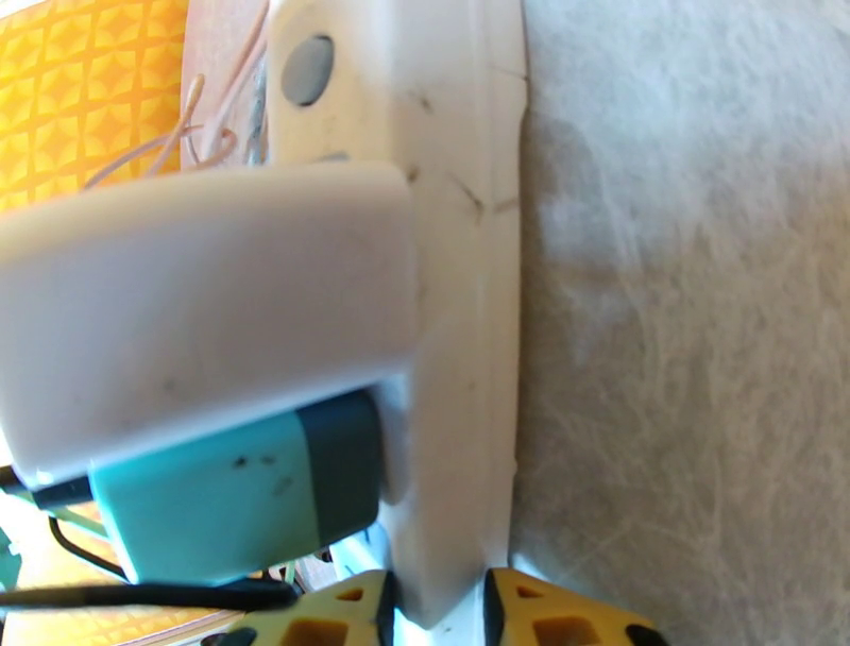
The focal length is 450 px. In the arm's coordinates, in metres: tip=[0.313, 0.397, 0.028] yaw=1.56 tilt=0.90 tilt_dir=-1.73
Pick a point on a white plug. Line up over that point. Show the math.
White plug: pixel (202, 319)
Going straight down, the gripper lands at: (449, 569)
Offset right in the image: about 0.002 m
Offset up in the image: about 0.065 m
Image right, in the arm's axes = (cos(yaw), sin(yaw)) = (cos(1.56), sin(1.56)) = (0.011, 1.000)
Image up, in the arm's axes = (-sin(yaw), cos(yaw)) = (-1.000, 0.011)
Move = offset right * image right + offset up * image up = 0.002 * (0.011, 1.000) + 0.065 * (-1.000, 0.011) = (-0.065, 0.003) m
New position = tip + move = (0.313, 0.397) + (-0.065, 0.003) = (0.248, 0.400) m
Length of the move = sqrt((-0.065)^2 + 0.003^2) = 0.065 m
Lined up before the move (within 0.02 m)? 0.065 >= 0.02, so no
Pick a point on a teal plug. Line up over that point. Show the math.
Teal plug: pixel (234, 499)
Going straight down, the gripper lands at: (449, 569)
Offset right in the image: about -0.003 m
Offset up in the image: about 0.036 m
Image right, in the arm's axes = (cos(yaw), sin(yaw)) = (cos(1.56), sin(1.56)) = (0.011, 1.000)
Image up, in the arm's axes = (-sin(yaw), cos(yaw)) = (-1.000, 0.011)
Move = offset right * image right + offset up * image up = -0.003 * (0.011, 1.000) + 0.036 * (-1.000, 0.011) = (-0.036, -0.003) m
New position = tip + move = (0.313, 0.397) + (-0.036, -0.003) = (0.277, 0.394) m
Length of the move = sqrt((-0.036)^2 + (-0.003)^2) = 0.036 m
Lined up before the move (within 0.02 m)? 0.036 >= 0.02, so no
